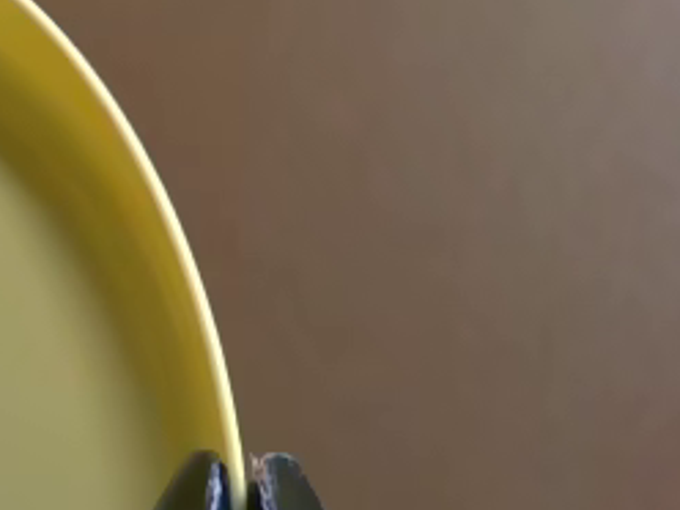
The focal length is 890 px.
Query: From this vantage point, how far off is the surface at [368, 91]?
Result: about 48.3 centimeters
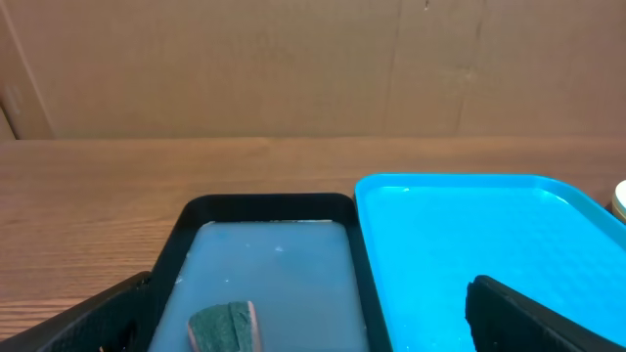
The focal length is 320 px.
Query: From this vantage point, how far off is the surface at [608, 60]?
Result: about 56.8 centimeters
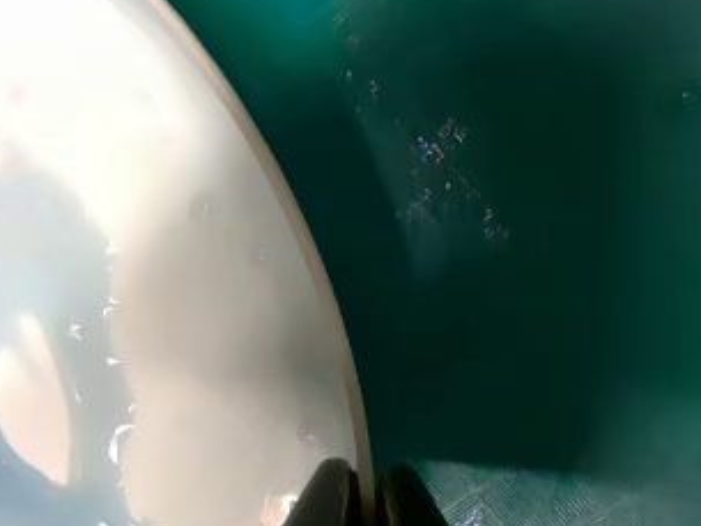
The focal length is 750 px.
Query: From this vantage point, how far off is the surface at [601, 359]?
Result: about 9.7 centimeters
